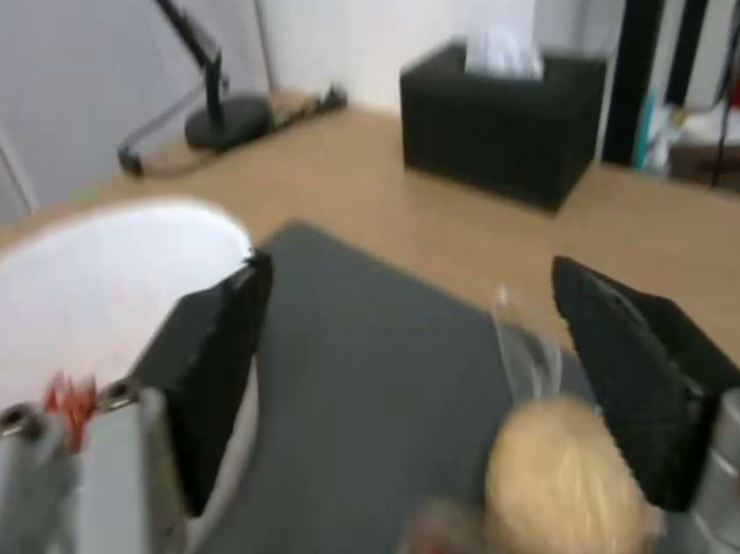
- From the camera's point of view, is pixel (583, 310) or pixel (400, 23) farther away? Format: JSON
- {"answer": "pixel (400, 23)"}
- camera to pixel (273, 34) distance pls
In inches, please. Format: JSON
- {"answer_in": 32.0}
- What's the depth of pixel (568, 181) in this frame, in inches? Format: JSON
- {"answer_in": 17.7}
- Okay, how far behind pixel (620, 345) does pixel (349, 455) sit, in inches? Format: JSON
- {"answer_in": 7.5}
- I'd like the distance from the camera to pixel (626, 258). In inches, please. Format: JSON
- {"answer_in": 15.4}
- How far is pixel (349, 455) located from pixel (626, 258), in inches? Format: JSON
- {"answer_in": 11.4}
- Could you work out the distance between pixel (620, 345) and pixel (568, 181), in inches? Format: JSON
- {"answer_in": 15.3}
